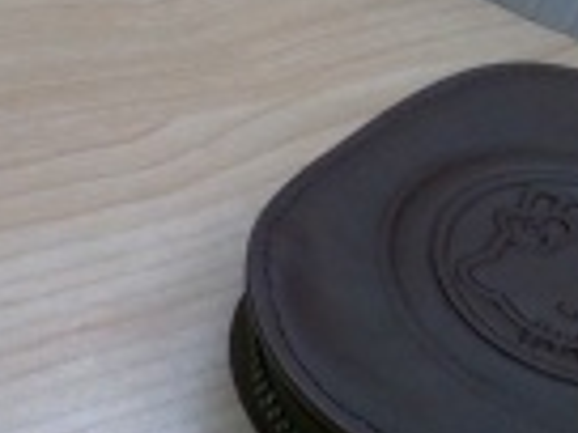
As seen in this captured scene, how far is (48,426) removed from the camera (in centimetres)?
15.5

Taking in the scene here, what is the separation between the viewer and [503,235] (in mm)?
174

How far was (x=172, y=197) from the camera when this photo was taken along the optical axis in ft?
0.665

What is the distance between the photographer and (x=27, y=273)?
0.587 ft

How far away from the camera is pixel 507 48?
0.268m

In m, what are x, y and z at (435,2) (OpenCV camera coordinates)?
(0.038, -0.059, 0.279)

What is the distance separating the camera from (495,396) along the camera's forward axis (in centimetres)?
14.9

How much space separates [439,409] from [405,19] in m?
0.149

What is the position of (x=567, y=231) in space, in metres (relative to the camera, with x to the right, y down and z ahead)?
(0.046, 0.003, 0.177)

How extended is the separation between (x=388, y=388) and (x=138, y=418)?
0.146 feet

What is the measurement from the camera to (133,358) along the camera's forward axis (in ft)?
0.557

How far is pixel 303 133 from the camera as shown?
0.227m

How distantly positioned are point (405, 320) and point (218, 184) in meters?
0.067

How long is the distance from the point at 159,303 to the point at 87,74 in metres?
0.074

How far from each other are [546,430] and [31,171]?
0.376 feet

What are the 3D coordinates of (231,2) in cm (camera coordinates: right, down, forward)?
(-1.7, -5.8, 26.2)

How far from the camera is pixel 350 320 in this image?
0.504ft
